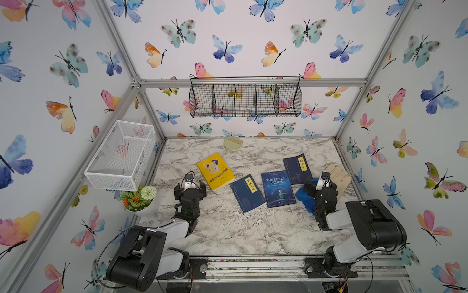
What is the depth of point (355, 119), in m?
1.103
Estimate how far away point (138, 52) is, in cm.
85.4
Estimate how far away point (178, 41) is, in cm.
82.3
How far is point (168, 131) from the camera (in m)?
1.237
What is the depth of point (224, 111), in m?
1.117
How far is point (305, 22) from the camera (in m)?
0.772
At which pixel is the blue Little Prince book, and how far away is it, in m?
(278, 192), 0.968 m
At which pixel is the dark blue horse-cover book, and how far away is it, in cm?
(297, 167), 106.9 cm
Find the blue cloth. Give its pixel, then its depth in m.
(302, 195), 0.944 m
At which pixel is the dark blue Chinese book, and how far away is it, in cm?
(249, 198), 94.3 cm
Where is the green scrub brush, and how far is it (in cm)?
(231, 143), 120.3 cm
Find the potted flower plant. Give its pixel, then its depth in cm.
(143, 201), 79.0 cm
